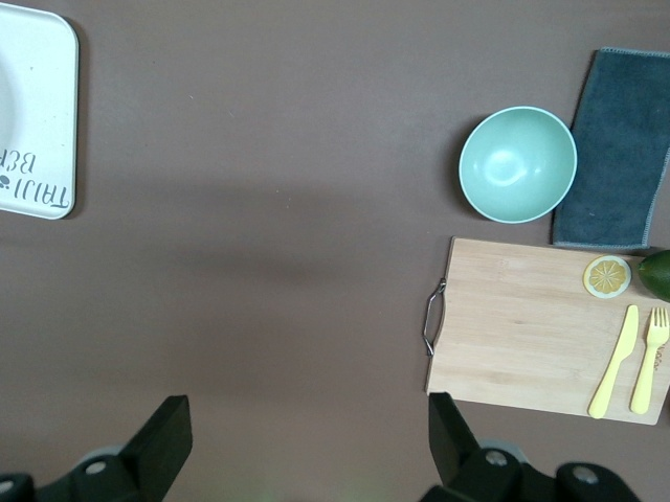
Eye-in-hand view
Q1. What is the depth value of the mint bowl at (517, 165), in metres? Digits only.
A1. 0.506

Q2. The mint bowl at (517, 165) is how far from the lemon slice at (608, 276), in metres? Digits only.
A2. 0.192

Q3. I need the actual distance from pixel (57, 75) to pixel (641, 477), not the on-screen one. (Unit: metres) Digits only.
A3. 1.001

Q4. How far away does the dark cloth at (618, 147) sit from the point where this was shot, in metres? Digits only.
A4. 0.499

Q5. From the camera, how far is pixel (264, 43), in metres? Digits only.
A5. 0.503

Q6. What depth would a depth sensor at the camera report for pixel (485, 53), in metres? Digits only.
A6. 0.488

Q7. Is it more than 0.3 m from the camera to pixel (57, 75)? Reply YES or NO.
A7. YES

